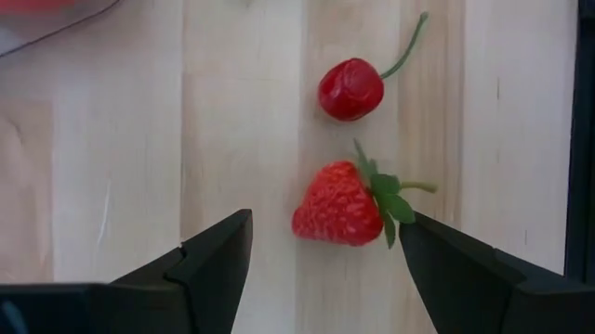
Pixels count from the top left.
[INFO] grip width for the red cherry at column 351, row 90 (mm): 23
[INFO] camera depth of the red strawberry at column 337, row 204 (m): 0.101
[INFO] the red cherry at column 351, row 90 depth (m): 0.108
